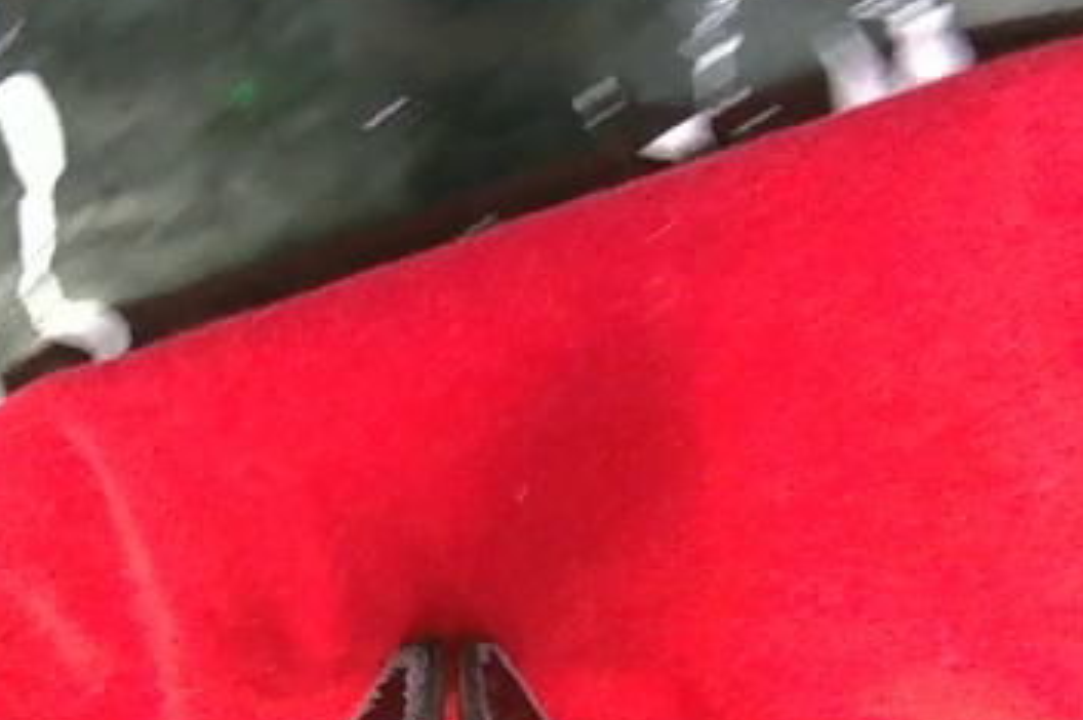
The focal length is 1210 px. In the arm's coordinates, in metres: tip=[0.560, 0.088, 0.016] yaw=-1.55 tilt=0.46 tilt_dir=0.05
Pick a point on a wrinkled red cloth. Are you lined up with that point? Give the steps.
Wrinkled red cloth: at (918, 478)
Where the gripper would land: (447, 665)
Gap right in the image ≈ 0.052 m
Gap up in the image ≈ 0.028 m
Image right, in the arm's axes = (cos(yaw), sin(yaw)) = (cos(-1.55), sin(-1.55)) = (0.021, -1.000)
Image up, in the arm's axes = (-sin(yaw), cos(yaw)) = (1.000, 0.021)
Move = gap right · image right + gap up · image up = 0.052 · (0.021, -1.000) + 0.028 · (1.000, 0.021) = (0.029, -0.051) m
Target = tip + move = (0.560, 0.088) + (0.029, -0.051) = (0.589, 0.037) m
Distance to move = √(0.029² + (-0.051)²) = 0.059 m
Lined up (within 0.02 m)? 0.059 ≥ 0.02, so no
